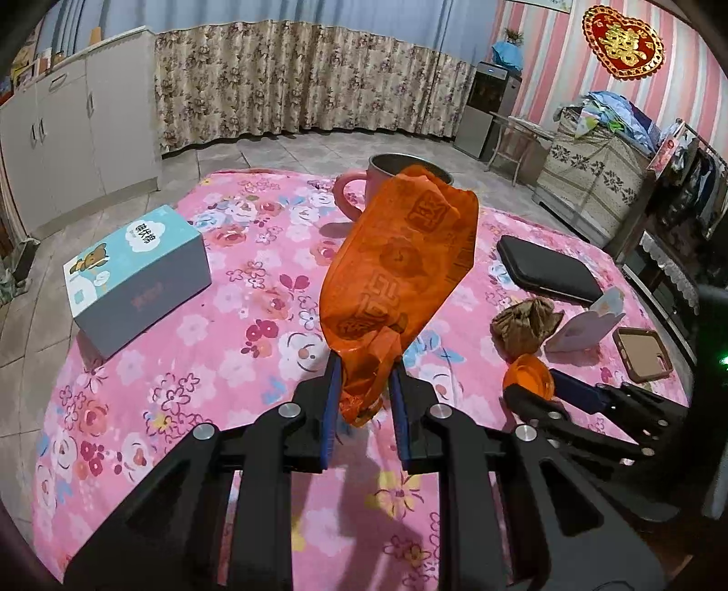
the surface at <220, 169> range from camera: 139 cm.
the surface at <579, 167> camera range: 147 cm.
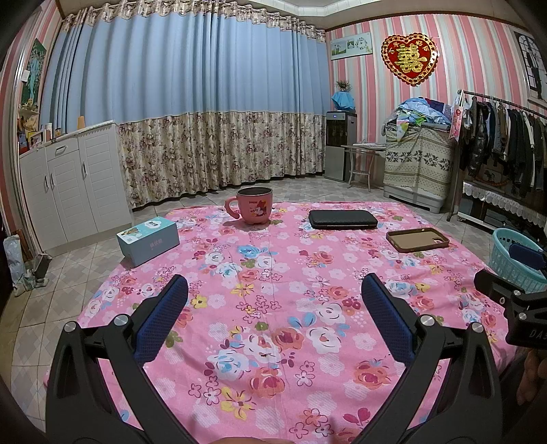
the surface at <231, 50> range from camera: 194 cm.
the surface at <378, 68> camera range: 214 cm.
